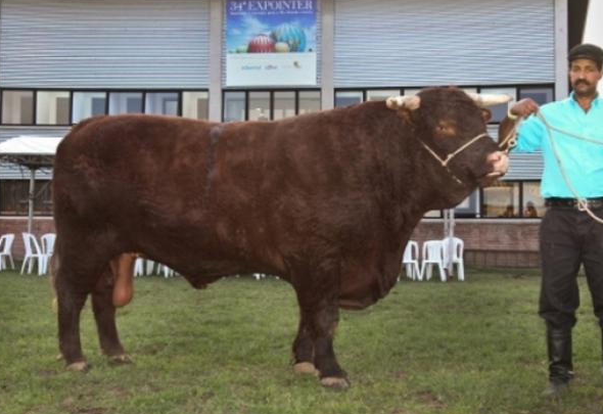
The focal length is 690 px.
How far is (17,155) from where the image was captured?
16133 millimetres

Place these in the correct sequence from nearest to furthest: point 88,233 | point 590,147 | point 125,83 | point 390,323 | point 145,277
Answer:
point 590,147 < point 88,233 < point 390,323 < point 145,277 < point 125,83

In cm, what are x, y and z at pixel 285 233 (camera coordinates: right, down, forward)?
(-12, 20, 515)

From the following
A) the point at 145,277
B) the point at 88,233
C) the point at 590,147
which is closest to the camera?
the point at 590,147

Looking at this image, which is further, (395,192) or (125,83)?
(125,83)

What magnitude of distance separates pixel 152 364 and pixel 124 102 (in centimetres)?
1830

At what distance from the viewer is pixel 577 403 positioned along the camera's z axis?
14.8 feet

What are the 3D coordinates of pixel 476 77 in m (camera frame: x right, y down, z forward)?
(5.58, -4.13, 21.81)

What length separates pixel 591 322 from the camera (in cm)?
796

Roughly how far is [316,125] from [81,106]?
1909 cm

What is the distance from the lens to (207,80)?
22585 millimetres

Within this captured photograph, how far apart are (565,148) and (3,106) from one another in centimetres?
2170

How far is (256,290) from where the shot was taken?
39.4 feet

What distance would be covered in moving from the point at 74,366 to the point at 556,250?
378 cm

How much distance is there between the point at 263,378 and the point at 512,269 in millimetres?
14071

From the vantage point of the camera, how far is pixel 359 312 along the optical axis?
900 centimetres

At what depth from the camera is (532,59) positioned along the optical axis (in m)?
21.6

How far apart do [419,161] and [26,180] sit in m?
20.0

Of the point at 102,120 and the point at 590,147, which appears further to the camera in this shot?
the point at 102,120

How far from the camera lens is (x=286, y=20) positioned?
74.5 ft

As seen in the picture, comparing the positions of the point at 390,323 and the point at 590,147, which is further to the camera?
the point at 390,323

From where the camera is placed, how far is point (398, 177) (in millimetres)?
5210

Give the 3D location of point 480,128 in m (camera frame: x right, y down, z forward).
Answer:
(1.28, -0.56, 4.88)
